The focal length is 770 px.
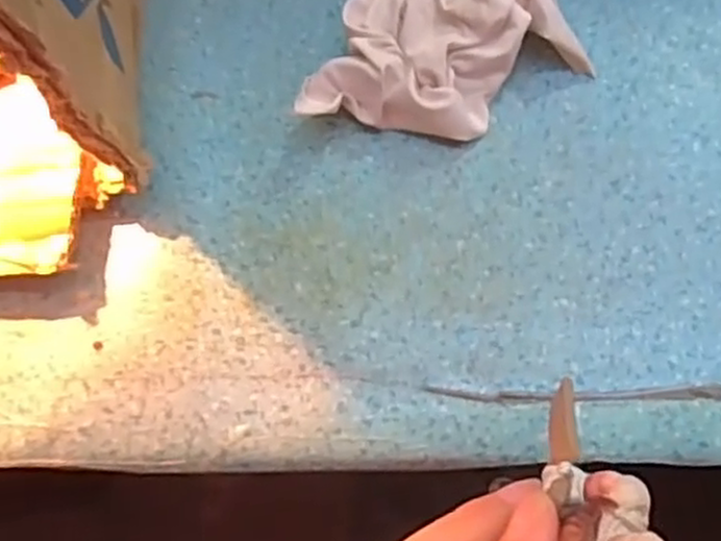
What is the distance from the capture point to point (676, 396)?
23.8 cm

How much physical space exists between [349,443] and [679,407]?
0.336 ft

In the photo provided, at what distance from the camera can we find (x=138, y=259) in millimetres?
275

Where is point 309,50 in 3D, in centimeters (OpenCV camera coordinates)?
(-1.9, -8.4, 29.1)

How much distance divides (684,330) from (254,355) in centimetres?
13.8

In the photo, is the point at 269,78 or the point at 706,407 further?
the point at 269,78

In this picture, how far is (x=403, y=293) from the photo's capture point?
0.26m

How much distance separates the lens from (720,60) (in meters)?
0.27

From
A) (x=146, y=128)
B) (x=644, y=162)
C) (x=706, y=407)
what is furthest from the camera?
(x=146, y=128)

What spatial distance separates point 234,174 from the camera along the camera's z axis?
28.1 centimetres

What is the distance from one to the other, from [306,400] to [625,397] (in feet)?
0.33

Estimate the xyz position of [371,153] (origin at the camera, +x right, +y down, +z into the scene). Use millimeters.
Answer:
(4, -42, 276)

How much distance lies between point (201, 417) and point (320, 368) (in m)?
0.04

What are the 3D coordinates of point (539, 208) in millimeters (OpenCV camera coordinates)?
(62, -21, 261)

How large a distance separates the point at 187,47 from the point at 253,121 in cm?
4.3

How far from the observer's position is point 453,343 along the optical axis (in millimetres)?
254

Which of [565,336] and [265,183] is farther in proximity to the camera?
[265,183]

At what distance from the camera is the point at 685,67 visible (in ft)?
0.87

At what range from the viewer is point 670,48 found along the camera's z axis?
0.27 m

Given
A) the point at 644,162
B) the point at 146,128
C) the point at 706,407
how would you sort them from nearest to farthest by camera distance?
the point at 706,407
the point at 644,162
the point at 146,128

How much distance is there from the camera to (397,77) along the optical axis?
10.23 inches

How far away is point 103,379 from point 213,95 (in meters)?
0.11

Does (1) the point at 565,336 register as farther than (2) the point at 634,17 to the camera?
No
